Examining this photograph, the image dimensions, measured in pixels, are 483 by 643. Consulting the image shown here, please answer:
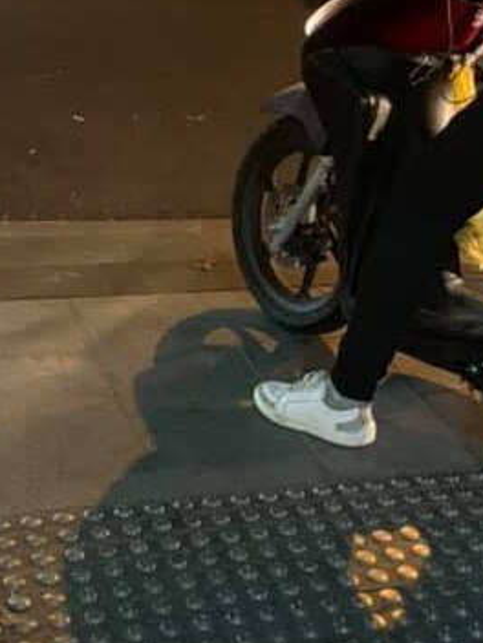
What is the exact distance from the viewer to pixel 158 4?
729cm

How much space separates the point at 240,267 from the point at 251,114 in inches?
79.3

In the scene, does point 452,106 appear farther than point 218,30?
No

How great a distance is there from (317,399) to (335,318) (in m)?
0.47

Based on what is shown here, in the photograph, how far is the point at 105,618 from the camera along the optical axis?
273 centimetres

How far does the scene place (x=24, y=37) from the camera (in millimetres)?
6517

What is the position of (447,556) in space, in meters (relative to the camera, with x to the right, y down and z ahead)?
(0.47, 0.53, 3.03)

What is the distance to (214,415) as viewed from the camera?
3.48 meters

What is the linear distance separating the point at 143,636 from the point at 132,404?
90 cm

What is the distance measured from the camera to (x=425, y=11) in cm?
325

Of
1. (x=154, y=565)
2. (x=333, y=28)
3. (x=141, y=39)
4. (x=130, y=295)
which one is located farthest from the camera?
(x=141, y=39)

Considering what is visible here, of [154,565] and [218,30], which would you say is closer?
[154,565]

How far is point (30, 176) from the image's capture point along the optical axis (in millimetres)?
5074

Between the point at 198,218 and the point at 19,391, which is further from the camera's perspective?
the point at 198,218

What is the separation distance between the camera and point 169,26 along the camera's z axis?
274 inches

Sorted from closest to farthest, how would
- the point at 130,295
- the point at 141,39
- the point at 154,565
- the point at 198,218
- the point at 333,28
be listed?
the point at 154,565 < the point at 333,28 < the point at 130,295 < the point at 198,218 < the point at 141,39

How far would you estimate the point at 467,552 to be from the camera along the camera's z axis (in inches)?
120

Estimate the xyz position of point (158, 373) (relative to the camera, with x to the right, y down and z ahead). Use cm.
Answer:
(-23, 14, 366)

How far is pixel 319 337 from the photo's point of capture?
397 centimetres

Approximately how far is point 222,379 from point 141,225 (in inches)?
48.8

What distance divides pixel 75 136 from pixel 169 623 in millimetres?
3110

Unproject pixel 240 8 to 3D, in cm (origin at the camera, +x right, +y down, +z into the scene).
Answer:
(-1, -178, 745)

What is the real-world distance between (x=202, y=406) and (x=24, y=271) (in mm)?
997
